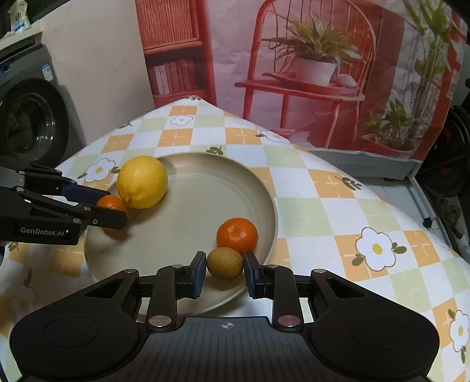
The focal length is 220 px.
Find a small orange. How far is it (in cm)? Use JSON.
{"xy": [237, 234], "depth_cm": 18.7}
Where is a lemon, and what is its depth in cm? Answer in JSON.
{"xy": [142, 178], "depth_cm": 21.3}
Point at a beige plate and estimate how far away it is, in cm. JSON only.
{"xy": [211, 189], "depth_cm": 25.5}
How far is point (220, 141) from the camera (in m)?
0.335
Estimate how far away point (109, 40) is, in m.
0.680
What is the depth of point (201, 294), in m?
0.174
